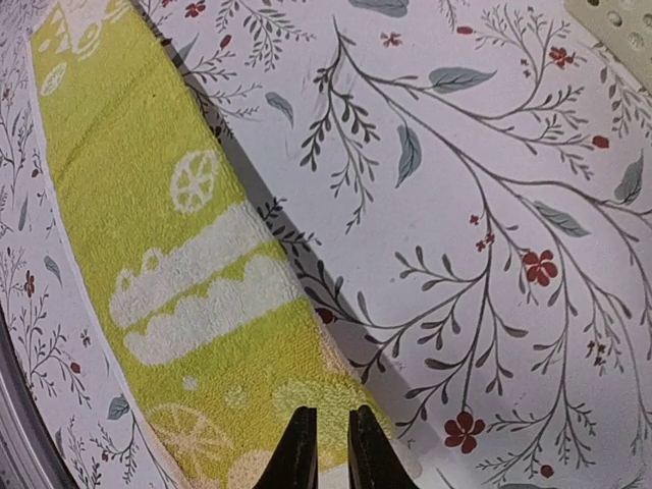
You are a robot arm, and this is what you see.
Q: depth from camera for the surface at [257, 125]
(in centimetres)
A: 15.8 centimetres
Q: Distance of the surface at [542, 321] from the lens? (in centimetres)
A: 12.1 centimetres
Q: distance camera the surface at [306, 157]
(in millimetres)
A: 151 millimetres
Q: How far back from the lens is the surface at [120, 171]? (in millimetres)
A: 171 millimetres
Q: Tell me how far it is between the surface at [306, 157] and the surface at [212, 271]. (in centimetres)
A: 6.7 centimetres
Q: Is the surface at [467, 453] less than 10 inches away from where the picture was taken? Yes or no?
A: yes
